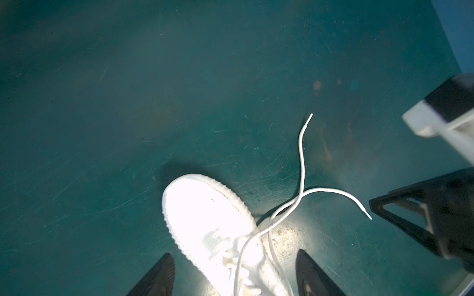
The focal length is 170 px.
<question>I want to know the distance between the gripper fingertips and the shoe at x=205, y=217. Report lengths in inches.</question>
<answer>~4.3 in</answer>
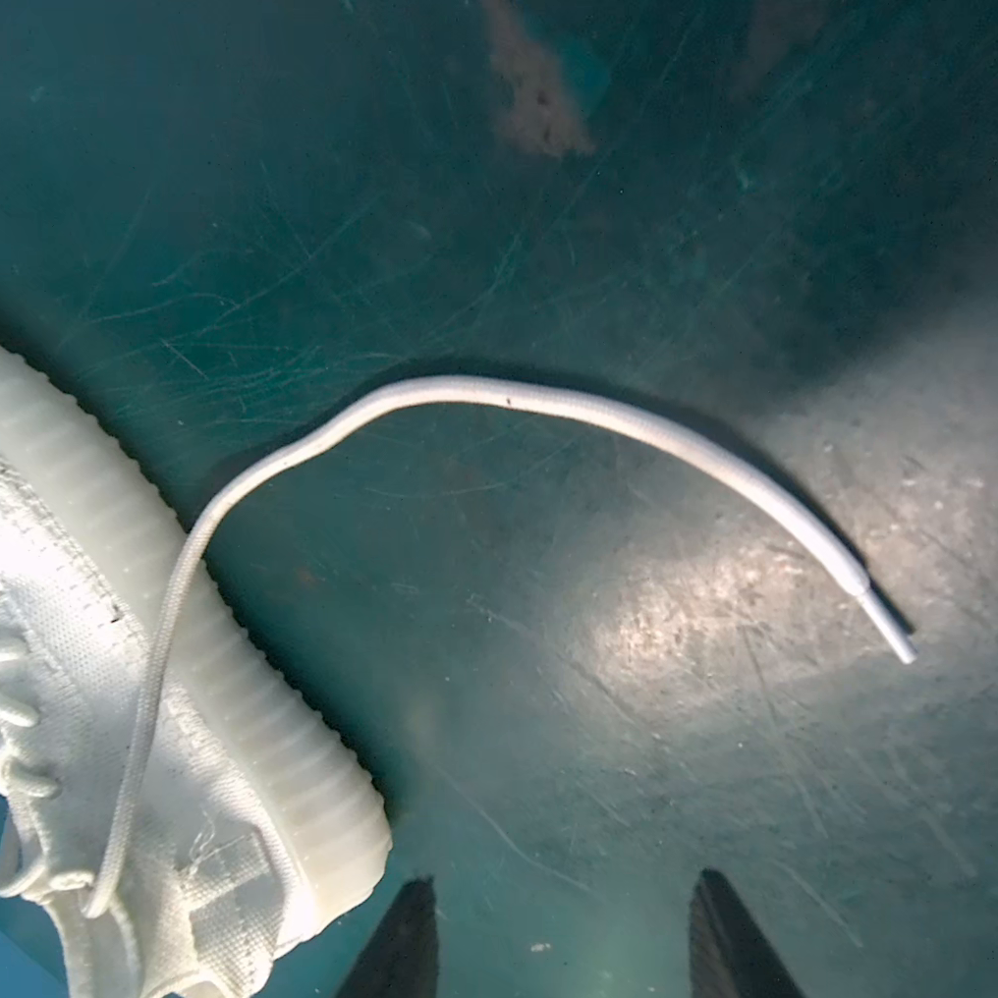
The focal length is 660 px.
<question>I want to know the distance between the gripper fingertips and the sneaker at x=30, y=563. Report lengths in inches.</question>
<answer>~7.0 in</answer>
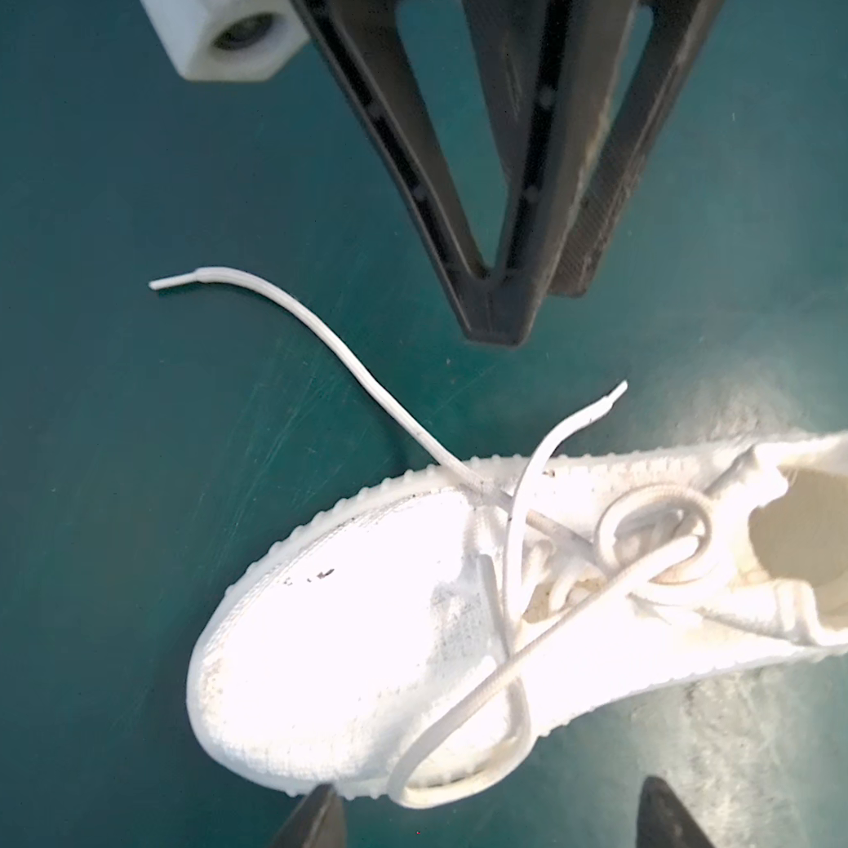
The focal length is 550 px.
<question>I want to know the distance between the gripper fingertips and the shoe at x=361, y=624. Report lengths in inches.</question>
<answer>~3.2 in</answer>
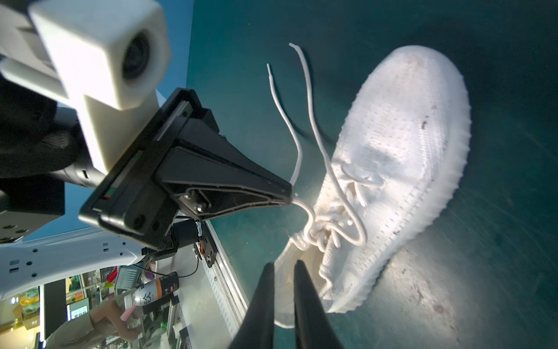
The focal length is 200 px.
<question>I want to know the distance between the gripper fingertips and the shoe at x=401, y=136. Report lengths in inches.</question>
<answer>~4.7 in</answer>
